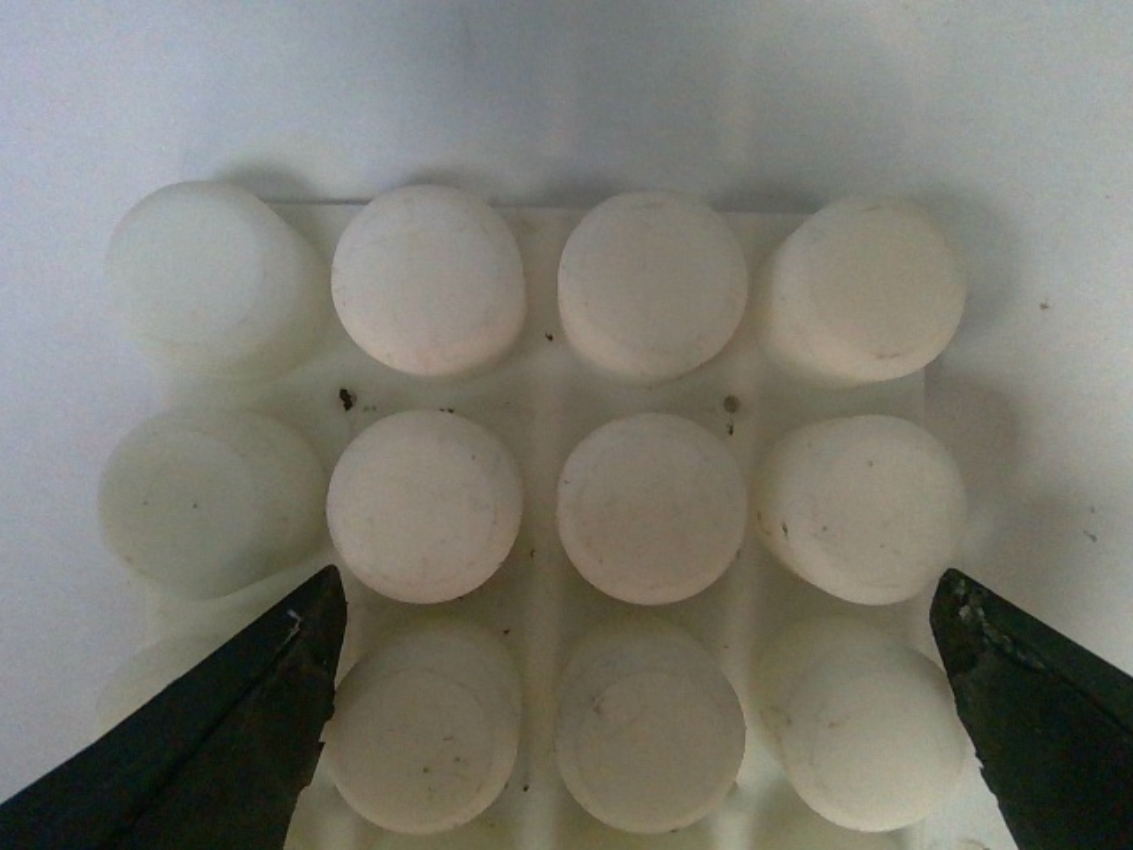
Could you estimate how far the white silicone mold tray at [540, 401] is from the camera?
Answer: 10.7 centimeters
